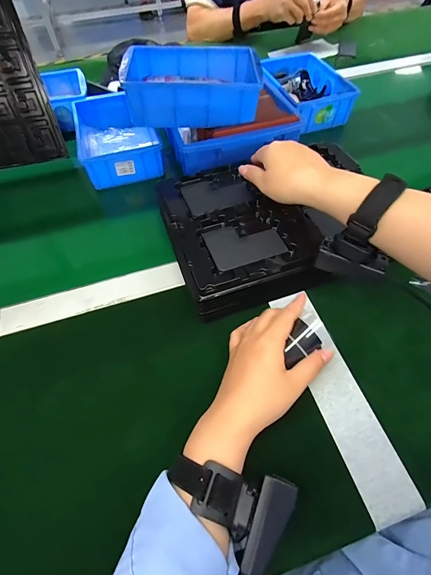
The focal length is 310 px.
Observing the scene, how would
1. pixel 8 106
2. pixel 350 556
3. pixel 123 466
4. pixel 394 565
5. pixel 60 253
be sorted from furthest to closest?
pixel 60 253
pixel 8 106
pixel 123 466
pixel 350 556
pixel 394 565

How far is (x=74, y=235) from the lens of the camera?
732mm

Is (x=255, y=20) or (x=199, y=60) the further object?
(x=255, y=20)

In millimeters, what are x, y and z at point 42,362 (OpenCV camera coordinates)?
(-259, 112, 464)

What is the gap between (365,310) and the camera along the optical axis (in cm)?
37.8

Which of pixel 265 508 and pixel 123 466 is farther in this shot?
pixel 123 466

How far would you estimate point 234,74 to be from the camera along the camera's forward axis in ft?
1.706

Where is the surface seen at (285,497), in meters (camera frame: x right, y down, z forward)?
(0.057, 0.170, 0.252)

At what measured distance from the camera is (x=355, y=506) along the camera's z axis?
0.911ft

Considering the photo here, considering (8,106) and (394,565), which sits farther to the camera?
(8,106)

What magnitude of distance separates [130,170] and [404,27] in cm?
113.9

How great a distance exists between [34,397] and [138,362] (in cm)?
17.5

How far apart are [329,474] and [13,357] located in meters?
0.421

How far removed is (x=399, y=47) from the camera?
1.068 m

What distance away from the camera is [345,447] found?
0.986 ft

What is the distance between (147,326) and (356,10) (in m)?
1.076

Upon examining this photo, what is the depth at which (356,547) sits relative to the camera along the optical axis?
282mm

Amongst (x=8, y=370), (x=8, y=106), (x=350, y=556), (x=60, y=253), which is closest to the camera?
(x=350, y=556)

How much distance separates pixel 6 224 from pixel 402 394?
0.763 m

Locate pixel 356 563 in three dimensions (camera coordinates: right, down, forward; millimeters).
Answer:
(120, 235, 264)

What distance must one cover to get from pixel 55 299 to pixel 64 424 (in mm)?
188

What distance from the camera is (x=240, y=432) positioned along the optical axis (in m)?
0.264

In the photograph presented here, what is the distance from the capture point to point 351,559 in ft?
0.886
